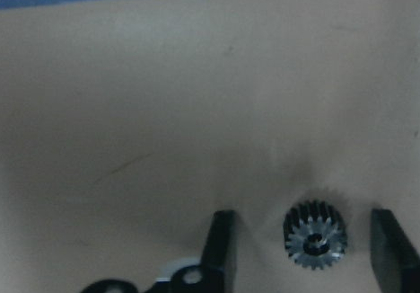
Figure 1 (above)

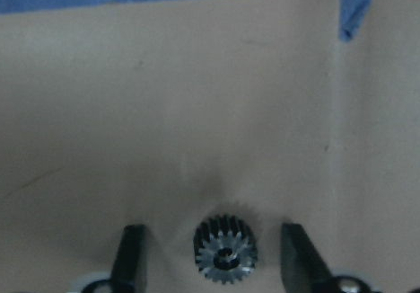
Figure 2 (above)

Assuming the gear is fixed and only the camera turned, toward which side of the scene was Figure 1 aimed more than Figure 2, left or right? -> left
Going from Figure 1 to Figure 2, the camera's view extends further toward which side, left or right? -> right
